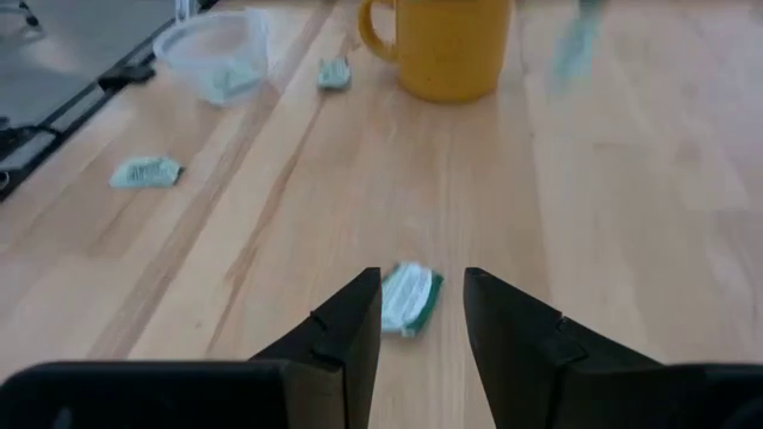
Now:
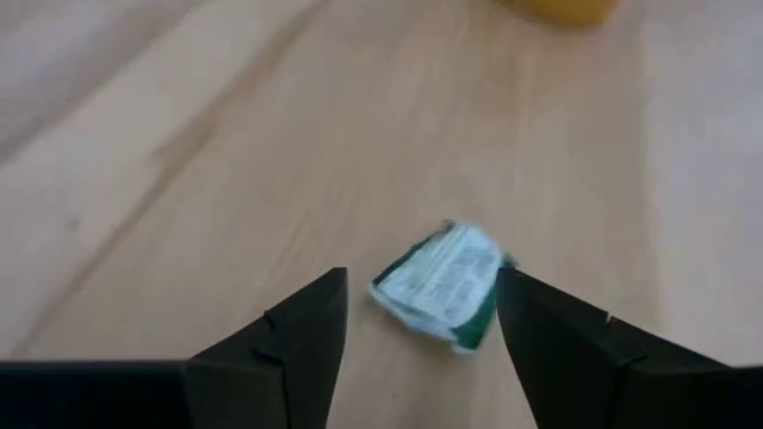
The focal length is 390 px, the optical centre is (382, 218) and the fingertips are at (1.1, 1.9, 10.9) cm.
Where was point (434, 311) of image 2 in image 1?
[394, 317]
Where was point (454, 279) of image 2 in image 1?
[406, 296]
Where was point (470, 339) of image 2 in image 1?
[414, 329]
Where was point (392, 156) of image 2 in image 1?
[358, 233]
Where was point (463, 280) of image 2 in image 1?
[410, 295]
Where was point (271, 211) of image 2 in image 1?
[295, 286]
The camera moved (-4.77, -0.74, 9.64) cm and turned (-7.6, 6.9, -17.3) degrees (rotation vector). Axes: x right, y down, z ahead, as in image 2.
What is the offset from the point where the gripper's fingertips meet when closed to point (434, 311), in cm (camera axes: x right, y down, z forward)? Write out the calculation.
Same point in image 1: (394, 317)
Lens distortion: small
Without the rotation = (394, 317) rotated by (7.6, -6.9, 17.3) degrees = (326, 257)
Parallax in x = 326 − 434 = -108 px
Pixels from centre = 326 − 382 = -56 px
Depth = (focal length × move right − pixels from centre × move ahead) / parallax = (390 × (-4.77) − (-56) × 9.64) / (-108) = (-1860.3 − (-539.84)) / (-108) = -1320.46 / (-108) = 12.2 cm
Right of the camera = (x − centre x) × depth / focal length = (434 − 382) × 12.2 / 390 = 1.6 cm
Down from the camera = (y − centre y) × depth / focal length = (311 − 218) × 12.2 / 390 = 2.9 cm
From the fingertips = (right, down, depth) − fingertips = (1.6, 2.9, 12.2) − (1.1, 1.9, 10.9) = (0.5, 1.0, 1.3) cm
Would closing now pinch that exact spot? maybe
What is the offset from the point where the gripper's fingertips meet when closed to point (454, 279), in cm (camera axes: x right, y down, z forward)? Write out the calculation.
Same point in image 1: (406, 296)
Lens distortion: small
Without the rotation = (406, 296) rotated by (7.6, -6.9, 17.3) degrees = (343, 241)
Parallax in x = 343 − 454 = -111 px
Pixels from centre = 343 − 382 = -39 px
Depth = (focal length × move right − pixels from centre × move ahead) / parallax = (390 × (-4.77) − (-39) × 9.64) / (-111) = (-1860.3 − (-375.96)) / (-111) = -1484.34 / (-111) = 13.4 cm
Right of the camera = (x − centre x) × depth / focal length = (454 − 382) × 13.4 / 390 = 2.5 cm
Down from the camera = (y − centre y) × depth / focal length = (279 − 218) × 13.4 / 390 = 2.1 cm
From the fingertips = (right, down, depth) − fingertips = (2.5, 2.1, 13.4) − (1.1, 1.9, 10.9) = (1.4, 0.2, 2.5) cm
Would closing now pinch that exact spot? no
